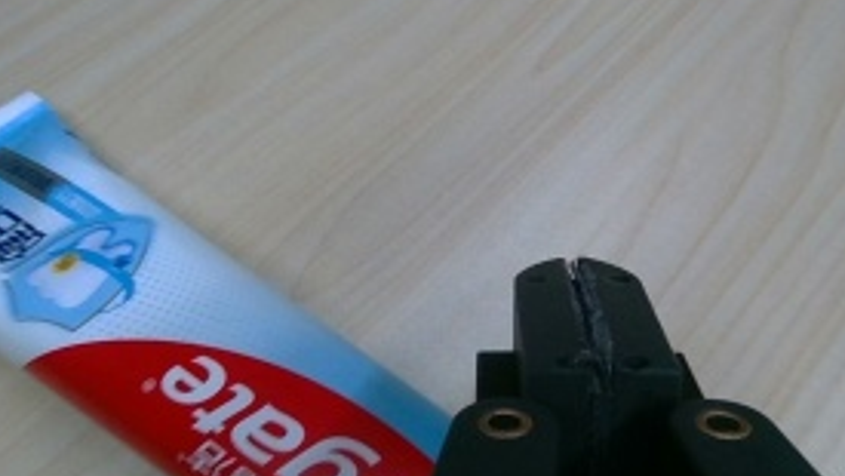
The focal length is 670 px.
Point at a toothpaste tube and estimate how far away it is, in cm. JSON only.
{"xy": [26, 244], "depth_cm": 14.5}
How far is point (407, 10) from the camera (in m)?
0.212
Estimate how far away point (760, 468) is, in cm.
6.5
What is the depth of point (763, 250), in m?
0.177
